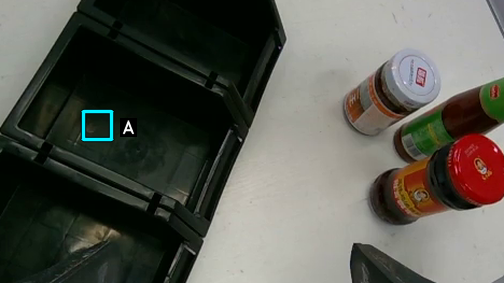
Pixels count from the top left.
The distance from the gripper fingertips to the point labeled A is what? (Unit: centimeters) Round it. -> 31cm
